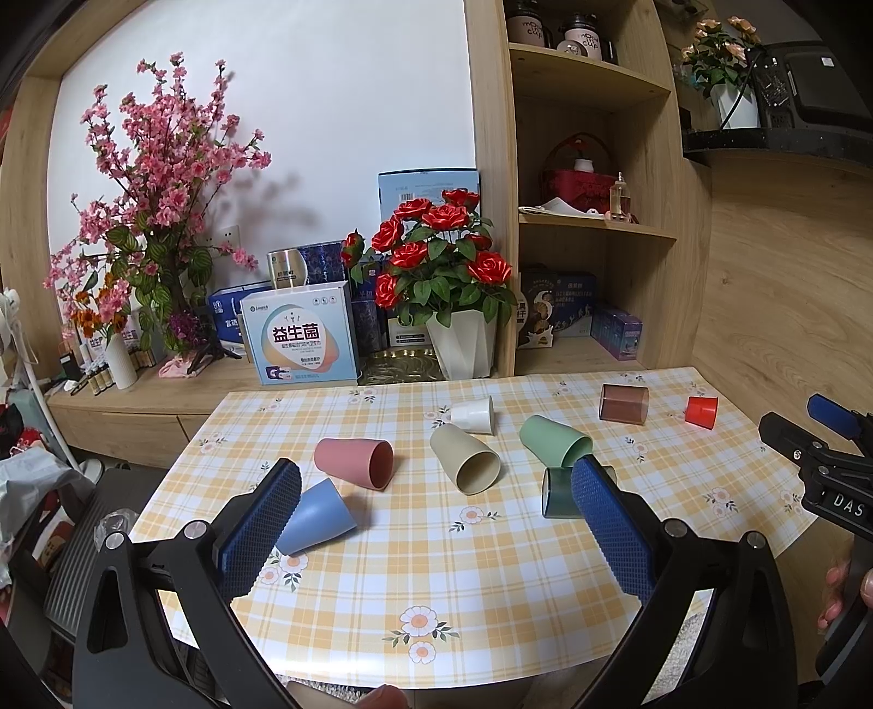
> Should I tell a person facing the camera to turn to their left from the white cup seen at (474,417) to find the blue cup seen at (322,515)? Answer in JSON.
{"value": "no"}
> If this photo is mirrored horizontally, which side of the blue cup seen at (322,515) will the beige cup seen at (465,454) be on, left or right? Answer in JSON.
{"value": "left"}
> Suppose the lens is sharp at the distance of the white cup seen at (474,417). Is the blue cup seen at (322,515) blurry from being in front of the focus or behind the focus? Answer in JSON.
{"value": "in front of the focus"}
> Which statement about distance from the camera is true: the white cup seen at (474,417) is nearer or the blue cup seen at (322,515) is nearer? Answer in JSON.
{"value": "the blue cup is nearer"}
